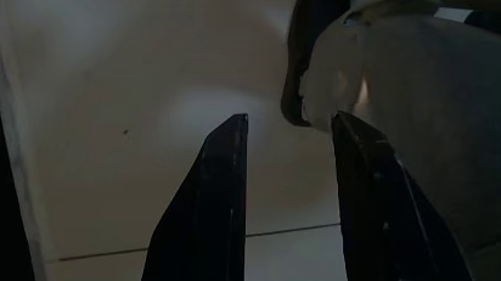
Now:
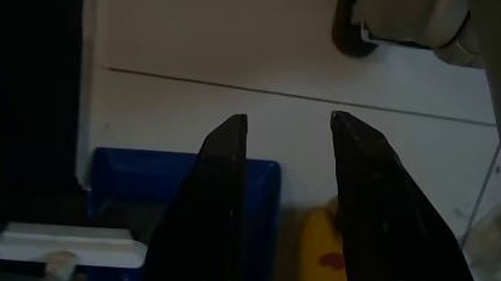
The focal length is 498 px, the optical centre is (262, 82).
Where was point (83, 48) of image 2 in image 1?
[30, 248]
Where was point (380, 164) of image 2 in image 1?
on the gripper
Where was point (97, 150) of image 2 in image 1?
out of view
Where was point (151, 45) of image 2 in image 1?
[91, 229]
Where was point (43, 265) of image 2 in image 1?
out of view
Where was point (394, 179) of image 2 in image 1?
on the gripper
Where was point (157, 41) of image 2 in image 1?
[96, 224]
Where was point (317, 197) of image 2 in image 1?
out of view
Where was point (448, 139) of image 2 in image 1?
hidden
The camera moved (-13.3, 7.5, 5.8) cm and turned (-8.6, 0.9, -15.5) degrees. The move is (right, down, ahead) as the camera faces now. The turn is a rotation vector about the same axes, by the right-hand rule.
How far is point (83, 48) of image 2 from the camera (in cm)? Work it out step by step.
Same point in image 1: (30, 248)
Lens distortion: small
With the camera's turn undone = (30, 248) rotated by (8.6, -0.9, 15.5) degrees = (2, 104)
Parallax in x = 2 − 83 = -81 px
Pixels from centre = 2 − 262 = -260 px
Depth = (focal length × move right − pixels from centre × move ahead) / parallax = (498 × (-13.3) − (-260) × 5.8) / (-81) = (-6623.4 − (-1508)) / (-81) = -5115.4 / (-81) = 63.2 cm
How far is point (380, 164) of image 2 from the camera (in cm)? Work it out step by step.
Same point in image 1: it moves with the camera, so can't triangulate
Estimated depth ≈ 8.1 cm
